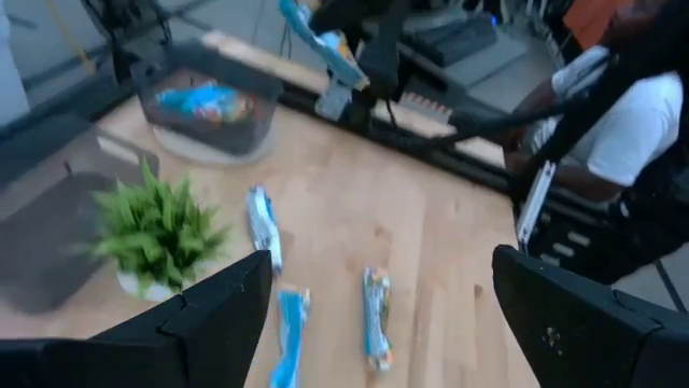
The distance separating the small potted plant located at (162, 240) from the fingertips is 26 cm.
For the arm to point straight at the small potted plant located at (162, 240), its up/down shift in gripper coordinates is 8 cm down.
